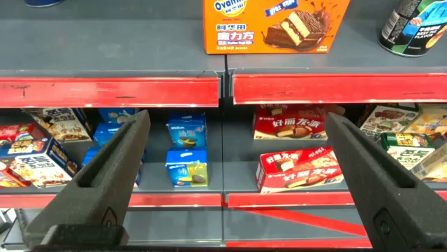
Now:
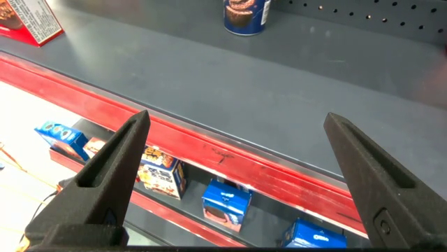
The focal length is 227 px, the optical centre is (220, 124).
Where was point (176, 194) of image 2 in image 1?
[68, 178]
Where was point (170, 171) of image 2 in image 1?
[44, 153]
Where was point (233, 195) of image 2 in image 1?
hidden
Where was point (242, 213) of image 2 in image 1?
hidden
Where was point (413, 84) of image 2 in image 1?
[192, 8]
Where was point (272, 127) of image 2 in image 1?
[64, 59]
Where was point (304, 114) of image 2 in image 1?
[95, 45]
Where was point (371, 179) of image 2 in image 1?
on the gripper
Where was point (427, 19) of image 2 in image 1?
out of view
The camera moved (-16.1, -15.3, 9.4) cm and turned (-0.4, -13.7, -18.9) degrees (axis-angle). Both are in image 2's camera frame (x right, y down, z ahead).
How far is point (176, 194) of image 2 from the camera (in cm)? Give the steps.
Same point in image 1: (68, 178)
Lens distortion: small
With the camera's turn undone = (68, 178) rotated by (0.4, 13.7, 18.9) degrees = (129, 132)
Parallax in y = 132 - 194 = -62 px
Pixels from centre = 132 - 124 = 8 px
Depth = (focal length × move down - pixels from centre × move ahead) / parallax = (227 × (-15.3) - 8 × 9.4) / (-62) = (-3473.1 - 75.2) / (-62) = -3548.3 / (-62) = 57.2 cm
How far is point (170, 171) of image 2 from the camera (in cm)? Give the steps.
Same point in image 1: (44, 153)
Lens distortion: small
With the camera's turn undone = (44, 153) rotated by (0.4, 13.7, 18.9) degrees = (118, 105)
Parallax in y = 105 - 171 = -66 px
Pixels from centre = 105 - 124 = -19 px
Depth = (focal length × move down - pixels from centre × move ahead) / parallax = (227 × (-15.3) - (-19) × 9.4) / (-66) = (-3473.1 - (-178.6)) / (-66) = -3294.5 / (-66) = 49.9 cm
